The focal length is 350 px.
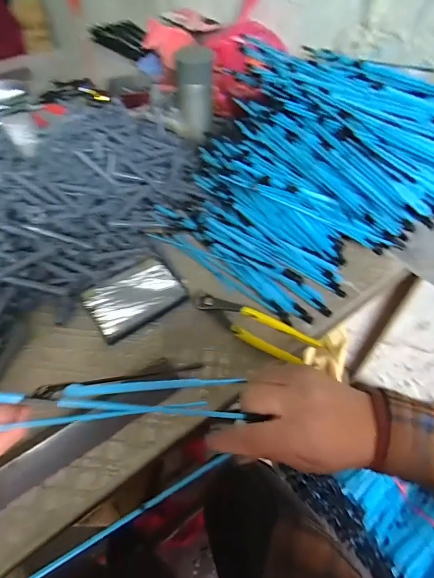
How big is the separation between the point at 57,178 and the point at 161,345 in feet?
1.11

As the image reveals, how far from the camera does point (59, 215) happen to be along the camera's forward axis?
1.731 ft

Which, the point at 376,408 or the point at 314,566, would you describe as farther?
the point at 314,566

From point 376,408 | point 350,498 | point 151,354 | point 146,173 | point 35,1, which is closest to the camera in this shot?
point 376,408

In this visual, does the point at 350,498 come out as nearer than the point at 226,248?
No

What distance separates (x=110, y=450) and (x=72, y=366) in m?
0.11

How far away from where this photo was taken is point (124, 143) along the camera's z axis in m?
0.64

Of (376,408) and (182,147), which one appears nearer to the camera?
(376,408)

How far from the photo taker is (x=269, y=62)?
0.55 meters

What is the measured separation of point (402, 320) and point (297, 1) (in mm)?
709

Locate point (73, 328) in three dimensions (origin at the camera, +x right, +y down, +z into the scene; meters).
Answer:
(-0.188, 0.051, 0.458)

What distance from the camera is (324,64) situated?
1.788ft

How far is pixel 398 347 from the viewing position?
34.74 inches

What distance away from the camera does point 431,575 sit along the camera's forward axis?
0.80 meters

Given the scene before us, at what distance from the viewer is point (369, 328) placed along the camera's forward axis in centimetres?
92.1

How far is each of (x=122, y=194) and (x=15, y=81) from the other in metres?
0.57

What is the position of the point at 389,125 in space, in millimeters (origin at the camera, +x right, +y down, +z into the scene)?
(228, -217, 462)

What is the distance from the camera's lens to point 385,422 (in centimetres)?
26.9

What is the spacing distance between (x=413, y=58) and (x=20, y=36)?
1376mm

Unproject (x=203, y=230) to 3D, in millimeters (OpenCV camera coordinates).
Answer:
(-21, -90, 536)

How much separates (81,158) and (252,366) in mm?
424

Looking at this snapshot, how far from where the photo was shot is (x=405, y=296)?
31.17 inches

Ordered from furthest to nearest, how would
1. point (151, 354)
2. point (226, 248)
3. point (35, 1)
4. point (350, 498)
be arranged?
point (35, 1) > point (350, 498) > point (226, 248) > point (151, 354)
